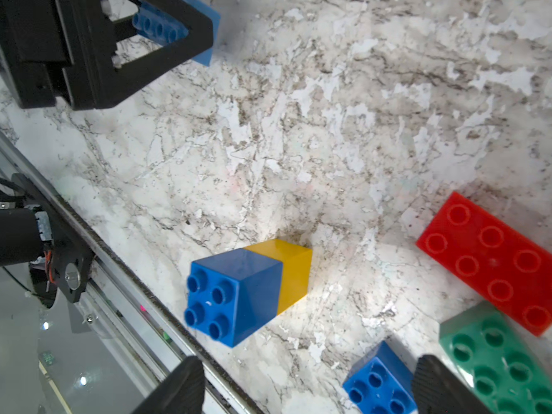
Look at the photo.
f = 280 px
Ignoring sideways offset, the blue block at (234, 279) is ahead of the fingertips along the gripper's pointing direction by thirty-nine millimetres.
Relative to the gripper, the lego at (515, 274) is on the right.
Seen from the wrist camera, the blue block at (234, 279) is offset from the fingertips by thirty-one millimetres left.
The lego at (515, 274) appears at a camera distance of one hundred twenty-seven millimetres.
